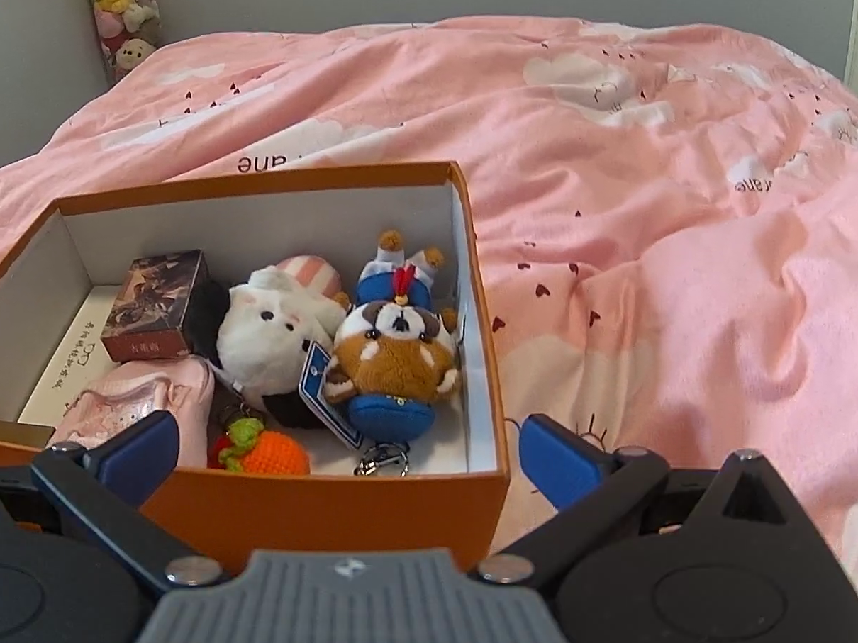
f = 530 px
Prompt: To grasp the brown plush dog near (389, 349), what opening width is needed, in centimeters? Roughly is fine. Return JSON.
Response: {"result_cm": 7}

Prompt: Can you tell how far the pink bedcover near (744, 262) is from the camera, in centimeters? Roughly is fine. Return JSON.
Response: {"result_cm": 25}

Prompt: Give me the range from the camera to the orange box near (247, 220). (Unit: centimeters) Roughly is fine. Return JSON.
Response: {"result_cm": 36}

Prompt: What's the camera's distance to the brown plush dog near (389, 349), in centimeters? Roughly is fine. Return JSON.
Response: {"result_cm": 28}

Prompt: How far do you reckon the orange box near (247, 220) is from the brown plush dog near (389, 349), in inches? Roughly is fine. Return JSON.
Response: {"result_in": 6}

